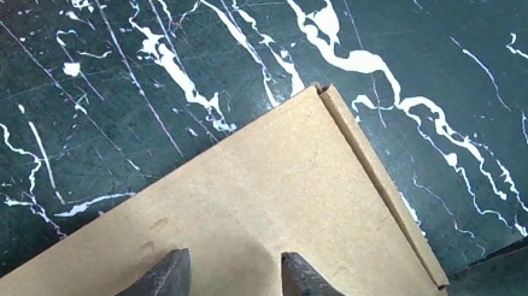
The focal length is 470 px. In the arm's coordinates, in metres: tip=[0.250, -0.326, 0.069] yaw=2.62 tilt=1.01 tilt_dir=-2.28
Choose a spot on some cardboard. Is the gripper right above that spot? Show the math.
Cardboard: pixel (298, 181)
Going straight down, the gripper lands at: (228, 263)
Offset right in the image ≈ 0.024 m
Offset up in the image ≈ 0.028 m
Image right, in the arm's axes = (cos(yaw), sin(yaw)) = (cos(2.62), sin(2.62)) = (-0.867, 0.498)
Image up, in the arm's axes = (-sin(yaw), cos(yaw)) = (-0.498, -0.867)
Move = offset right × image right + offset up × image up = 0.024 × (-0.867, 0.498) + 0.028 × (-0.498, -0.867) = (-0.035, -0.012) m
New position = tip + move = (0.250, -0.326) + (-0.035, -0.012) = (0.215, -0.338) m
Length of the move = √((-0.035)² + (-0.012)²) = 0.037 m
Lined up (within 0.02 m)? 0.037 ≥ 0.02, so no
